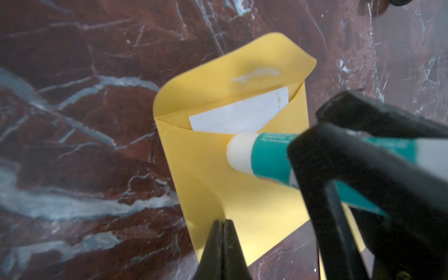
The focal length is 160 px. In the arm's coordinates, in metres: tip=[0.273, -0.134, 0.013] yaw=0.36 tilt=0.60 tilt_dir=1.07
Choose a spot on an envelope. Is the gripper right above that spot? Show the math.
Envelope: pixel (221, 194)
Where the gripper would land: (219, 224)
Offset right in the picture ≈ 0.001 m
Offset up in the picture ≈ 0.019 m
Picture right, in the arm's axes = (cos(yaw), sin(yaw)) = (cos(0.36), sin(0.36)) = (0.936, 0.352)
Picture up, in the arm's axes = (-sin(yaw), cos(yaw)) = (-0.352, 0.936)
Move = offset right * picture right + offset up * picture up = 0.001 * (0.936, 0.352) + 0.019 * (-0.352, 0.936) = (-0.006, 0.018) m
Target = tip + move = (0.273, -0.134) + (-0.006, 0.018) = (0.267, -0.116) m
Distance to move = sqrt((-0.006)^2 + 0.018^2) = 0.019 m
Lined up (within 0.02 m)? 0.019 < 0.02, so yes
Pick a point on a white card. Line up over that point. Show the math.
White card: pixel (243, 117)
Where the gripper would land: (219, 224)
Offset right in the picture ≈ 0.016 m
Offset up in the picture ≈ 0.063 m
Picture right, in the arm's axes = (cos(yaw), sin(yaw)) = (cos(0.36), sin(0.36)) = (0.936, 0.352)
Picture up, in the arm's axes = (-sin(yaw), cos(yaw)) = (-0.352, 0.936)
Move = offset right * picture right + offset up * picture up = 0.016 * (0.936, 0.352) + 0.063 * (-0.352, 0.936) = (-0.007, 0.065) m
Target = tip + move = (0.273, -0.134) + (-0.007, 0.065) = (0.266, -0.069) m
Distance to move = sqrt((-0.007)^2 + 0.065^2) = 0.065 m
Lined up before the move (within 0.02 m)? 0.065 >= 0.02, so no
